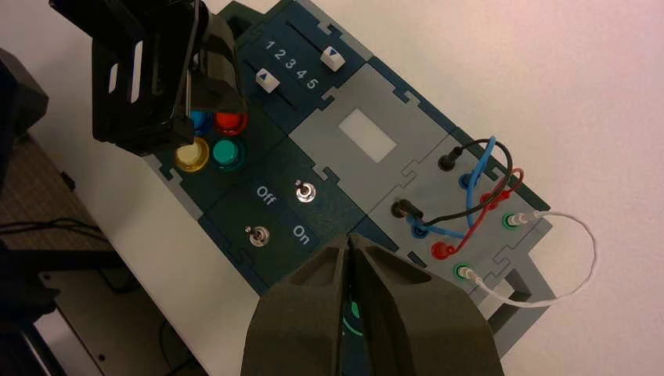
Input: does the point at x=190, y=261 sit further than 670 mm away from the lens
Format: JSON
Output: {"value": false}
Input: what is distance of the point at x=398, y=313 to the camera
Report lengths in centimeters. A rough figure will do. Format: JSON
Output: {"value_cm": 7}
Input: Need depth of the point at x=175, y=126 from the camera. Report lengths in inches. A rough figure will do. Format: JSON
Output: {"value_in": 6}
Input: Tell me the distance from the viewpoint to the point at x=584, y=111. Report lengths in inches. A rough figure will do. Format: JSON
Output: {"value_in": 13}
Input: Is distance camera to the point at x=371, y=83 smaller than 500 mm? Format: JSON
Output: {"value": true}
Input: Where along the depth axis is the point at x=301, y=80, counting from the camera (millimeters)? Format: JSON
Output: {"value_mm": 301}
